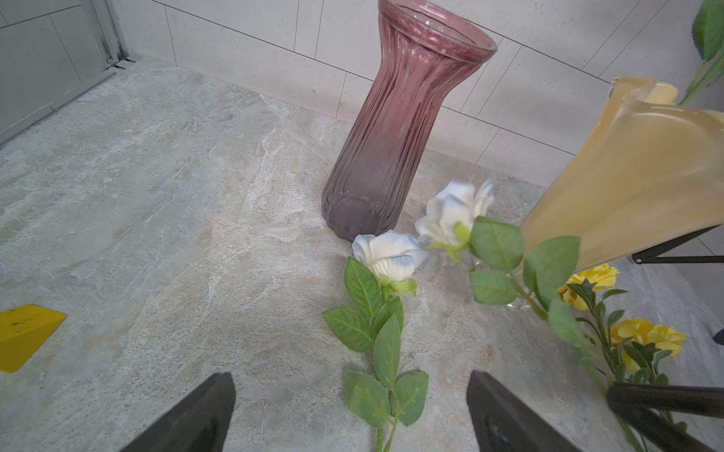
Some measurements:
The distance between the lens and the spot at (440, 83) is 7.4 inches.
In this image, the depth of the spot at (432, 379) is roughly 9.8 inches.
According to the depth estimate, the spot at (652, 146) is 7.0 inches from the camera.
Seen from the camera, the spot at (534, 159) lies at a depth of 21.5 inches.
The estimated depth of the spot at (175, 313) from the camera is 8.6 inches.
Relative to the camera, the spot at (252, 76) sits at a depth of 18.0 inches.
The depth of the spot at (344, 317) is 9.1 inches.
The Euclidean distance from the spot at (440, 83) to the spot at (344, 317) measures 7.7 inches.
